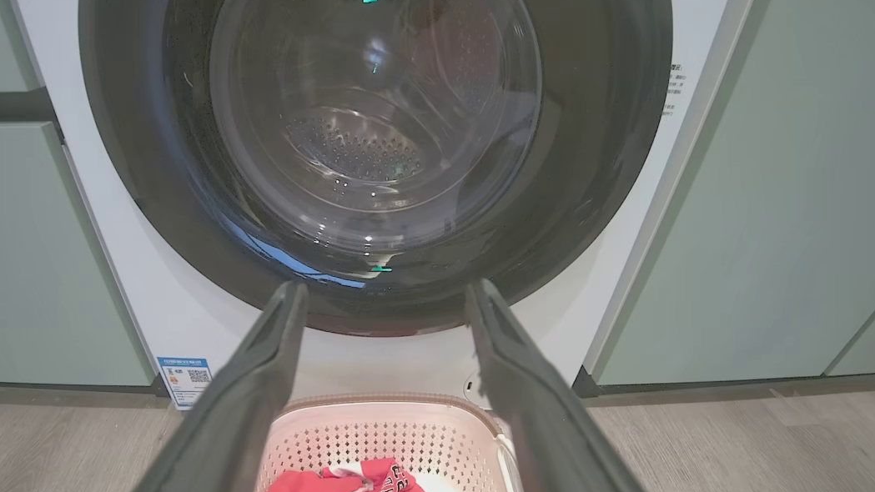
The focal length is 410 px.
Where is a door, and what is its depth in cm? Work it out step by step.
Position in the image: (133, 163)
Opposite edges: (104, 145), (650, 145)
Apparent span = 650 - 104 = 546 px
Physical span: about 48.4 cm
Distance from the camera = focal length * physical span / apparent span = 410 * 48.4 / 546 = 36.3 cm
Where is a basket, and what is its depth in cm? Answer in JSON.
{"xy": [383, 433], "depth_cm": 54.3}
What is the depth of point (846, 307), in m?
0.569
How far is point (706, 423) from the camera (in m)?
0.677
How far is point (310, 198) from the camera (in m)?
0.458
